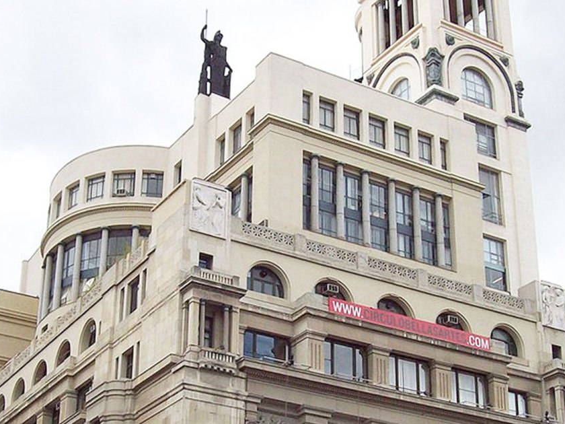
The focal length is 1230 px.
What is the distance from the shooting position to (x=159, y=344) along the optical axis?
221 ft

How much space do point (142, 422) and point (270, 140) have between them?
20.8 meters

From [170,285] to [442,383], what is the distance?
17784 millimetres

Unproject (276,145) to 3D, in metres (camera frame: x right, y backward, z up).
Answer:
(-0.41, -78.51, 4.24)

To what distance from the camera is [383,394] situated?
228 ft

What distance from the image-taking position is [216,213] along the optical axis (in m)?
70.6

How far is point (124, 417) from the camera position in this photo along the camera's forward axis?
2690 inches

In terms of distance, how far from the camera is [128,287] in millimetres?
74761

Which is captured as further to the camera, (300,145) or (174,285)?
(300,145)

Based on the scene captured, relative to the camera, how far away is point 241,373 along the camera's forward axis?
65724mm

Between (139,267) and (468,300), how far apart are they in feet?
70.0

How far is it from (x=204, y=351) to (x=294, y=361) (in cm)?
632

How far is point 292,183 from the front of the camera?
3061 inches

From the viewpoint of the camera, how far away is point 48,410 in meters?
79.1

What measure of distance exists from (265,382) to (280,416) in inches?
81.7

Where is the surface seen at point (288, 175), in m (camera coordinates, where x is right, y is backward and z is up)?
(0.41, -77.88, 2.33)

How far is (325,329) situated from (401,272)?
9.39 m

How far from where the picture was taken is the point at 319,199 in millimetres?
79163

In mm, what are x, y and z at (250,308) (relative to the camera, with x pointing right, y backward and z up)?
(-1792, -68906, -5416)

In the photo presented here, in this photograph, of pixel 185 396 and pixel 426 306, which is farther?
pixel 426 306
